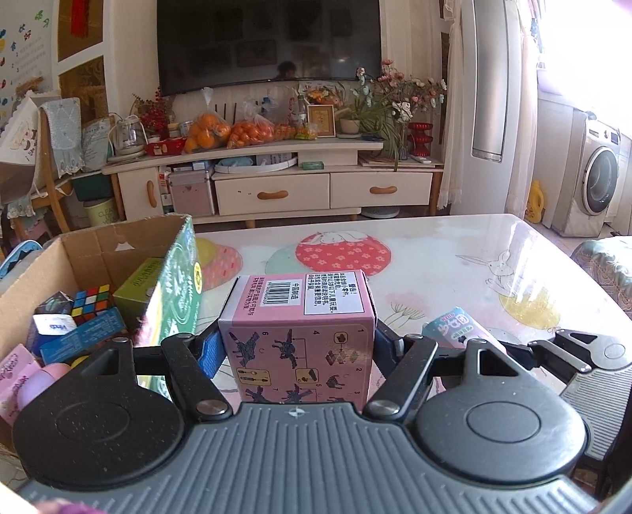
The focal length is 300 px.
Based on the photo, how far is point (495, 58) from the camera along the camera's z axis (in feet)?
3.216

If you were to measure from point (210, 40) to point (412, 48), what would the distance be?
42.01 inches

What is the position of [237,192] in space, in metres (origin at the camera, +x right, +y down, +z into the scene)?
(-0.267, -0.247, 1.202)

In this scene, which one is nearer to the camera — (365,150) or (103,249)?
(103,249)

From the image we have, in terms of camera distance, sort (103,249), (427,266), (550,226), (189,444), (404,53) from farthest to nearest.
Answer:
(550,226), (404,53), (427,266), (103,249), (189,444)

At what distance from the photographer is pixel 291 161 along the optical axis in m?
1.259

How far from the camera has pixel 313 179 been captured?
124.7cm

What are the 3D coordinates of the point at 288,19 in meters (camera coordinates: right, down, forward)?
(-0.063, -1.099, 1.085)

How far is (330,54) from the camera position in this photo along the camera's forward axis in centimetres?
120.9

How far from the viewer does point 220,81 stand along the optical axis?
46.31 inches

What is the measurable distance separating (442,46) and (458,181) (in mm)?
813

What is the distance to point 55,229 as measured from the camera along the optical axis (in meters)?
1.188

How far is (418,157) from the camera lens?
55.04 inches

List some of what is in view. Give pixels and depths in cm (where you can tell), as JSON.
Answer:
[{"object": "green box", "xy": [138, 285], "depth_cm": 25.9}, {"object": "open brown cardboard bin", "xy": [98, 245], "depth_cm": 29.2}, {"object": "blue packet", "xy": [79, 337]}, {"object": "barcode label", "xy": [280, 294], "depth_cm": 12.2}, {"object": "multicoloured puzzle cube", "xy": [91, 302]}]

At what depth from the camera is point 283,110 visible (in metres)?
1.300

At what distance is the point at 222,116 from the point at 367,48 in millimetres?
802

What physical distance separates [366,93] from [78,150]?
147.1 cm

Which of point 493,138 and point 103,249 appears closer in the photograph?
point 103,249
